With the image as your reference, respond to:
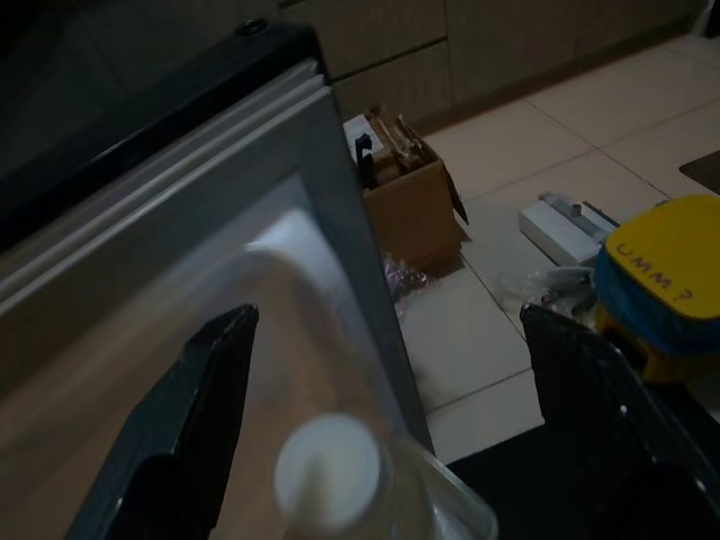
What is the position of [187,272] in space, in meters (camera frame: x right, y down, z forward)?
(-0.063, 0.001, 0.158)

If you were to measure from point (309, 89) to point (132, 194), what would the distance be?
0.072 m

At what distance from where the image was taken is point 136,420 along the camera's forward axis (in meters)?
0.070

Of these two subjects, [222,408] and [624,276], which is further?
[624,276]

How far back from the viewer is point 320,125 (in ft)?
0.567

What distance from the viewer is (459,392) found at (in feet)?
3.319

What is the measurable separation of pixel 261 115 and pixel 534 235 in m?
1.210

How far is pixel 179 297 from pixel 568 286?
3.583ft

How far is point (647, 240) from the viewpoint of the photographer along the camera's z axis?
84.3 centimetres

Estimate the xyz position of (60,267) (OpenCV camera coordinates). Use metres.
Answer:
(-0.092, -0.001, 0.134)

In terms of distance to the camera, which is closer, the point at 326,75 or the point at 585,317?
the point at 326,75

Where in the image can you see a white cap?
(320, 486)

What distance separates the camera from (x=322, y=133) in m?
0.175

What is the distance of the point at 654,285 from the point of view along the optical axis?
30.78 inches

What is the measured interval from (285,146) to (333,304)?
2.43 inches

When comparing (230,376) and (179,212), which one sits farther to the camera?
(179,212)

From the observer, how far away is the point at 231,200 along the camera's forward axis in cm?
16.0

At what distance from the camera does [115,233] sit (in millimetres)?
139
